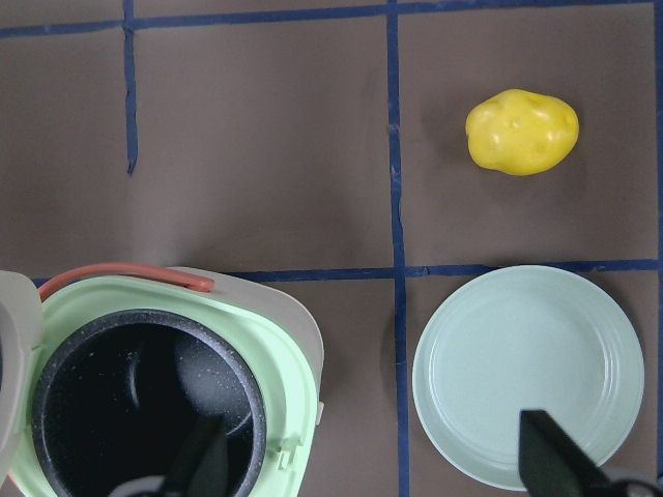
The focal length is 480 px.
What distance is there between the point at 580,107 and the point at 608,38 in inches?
2.56

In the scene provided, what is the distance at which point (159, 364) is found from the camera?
0.39m

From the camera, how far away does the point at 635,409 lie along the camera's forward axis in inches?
16.47

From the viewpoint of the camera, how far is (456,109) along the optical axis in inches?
17.02

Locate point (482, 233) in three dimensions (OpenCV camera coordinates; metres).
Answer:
(0.131, -0.011, 0.436)

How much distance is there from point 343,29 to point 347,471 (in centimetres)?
40.9

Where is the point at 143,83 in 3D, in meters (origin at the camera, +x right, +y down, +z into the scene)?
(-0.181, -0.151, 0.445)

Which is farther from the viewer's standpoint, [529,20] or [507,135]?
[529,20]

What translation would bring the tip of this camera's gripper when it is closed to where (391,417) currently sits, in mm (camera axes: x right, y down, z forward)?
(39, 101, 286)

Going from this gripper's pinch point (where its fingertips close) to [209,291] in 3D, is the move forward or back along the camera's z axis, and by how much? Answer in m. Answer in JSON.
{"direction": "forward", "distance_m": 0.151}

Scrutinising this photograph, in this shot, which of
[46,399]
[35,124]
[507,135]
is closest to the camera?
[46,399]

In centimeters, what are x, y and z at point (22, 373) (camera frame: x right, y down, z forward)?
(-17.5, 7.1, 26.4)

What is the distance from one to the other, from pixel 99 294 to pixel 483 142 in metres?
0.30

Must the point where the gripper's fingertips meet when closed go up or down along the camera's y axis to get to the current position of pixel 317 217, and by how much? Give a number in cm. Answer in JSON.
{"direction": "up", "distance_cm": 8.5}

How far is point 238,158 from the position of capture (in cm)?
44.4

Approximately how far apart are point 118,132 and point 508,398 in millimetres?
434

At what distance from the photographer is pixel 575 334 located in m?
0.43

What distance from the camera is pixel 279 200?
0.44 meters

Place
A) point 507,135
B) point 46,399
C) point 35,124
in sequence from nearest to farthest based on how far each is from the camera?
point 46,399, point 507,135, point 35,124

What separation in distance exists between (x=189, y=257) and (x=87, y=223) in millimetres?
103

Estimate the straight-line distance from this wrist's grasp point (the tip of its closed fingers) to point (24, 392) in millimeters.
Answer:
218

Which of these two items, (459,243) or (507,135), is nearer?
(507,135)

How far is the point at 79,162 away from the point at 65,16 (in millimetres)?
137

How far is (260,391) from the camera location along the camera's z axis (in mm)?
266

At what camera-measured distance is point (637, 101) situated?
42.5cm

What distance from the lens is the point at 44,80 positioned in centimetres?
44.9

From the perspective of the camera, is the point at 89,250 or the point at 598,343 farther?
the point at 89,250
